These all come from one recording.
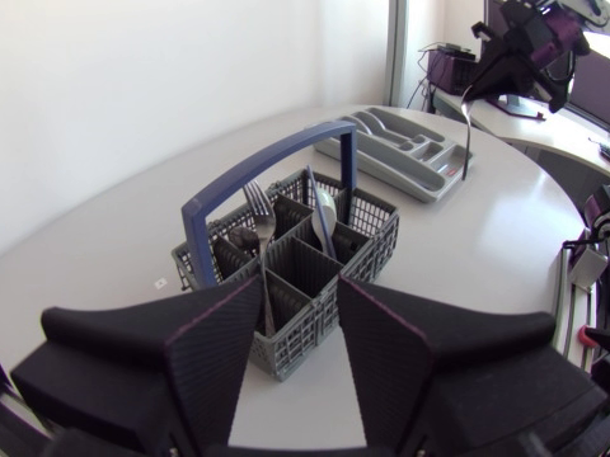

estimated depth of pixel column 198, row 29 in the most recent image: 0.573 m
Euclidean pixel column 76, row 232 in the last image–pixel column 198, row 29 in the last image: 0.573 m
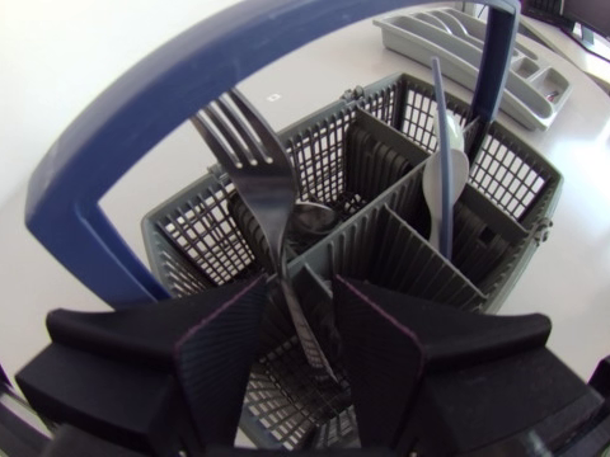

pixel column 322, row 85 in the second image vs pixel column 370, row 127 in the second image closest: Pixel column 370, row 127 in the second image
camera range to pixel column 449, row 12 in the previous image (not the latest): 1.517 m
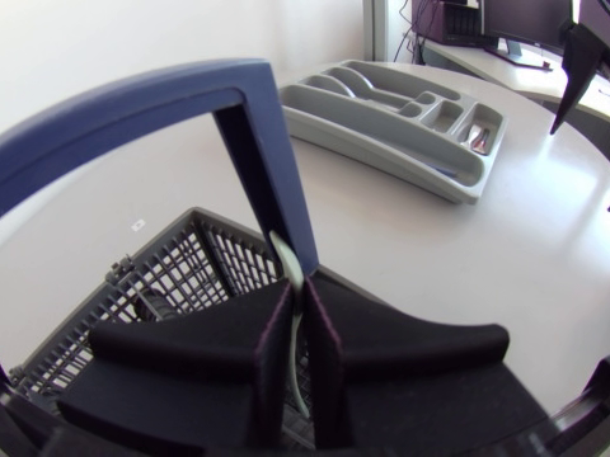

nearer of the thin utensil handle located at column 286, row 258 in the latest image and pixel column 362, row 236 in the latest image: The thin utensil handle located at column 286, row 258 in the latest image
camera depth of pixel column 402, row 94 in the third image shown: 0.506 m
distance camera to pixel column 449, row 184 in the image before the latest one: 0.158 m
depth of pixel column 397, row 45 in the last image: 1.112 m
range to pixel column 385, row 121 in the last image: 0.375 m
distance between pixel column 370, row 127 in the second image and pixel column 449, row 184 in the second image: 0.072 m
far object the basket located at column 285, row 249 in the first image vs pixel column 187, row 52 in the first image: Pixel column 187, row 52 in the first image
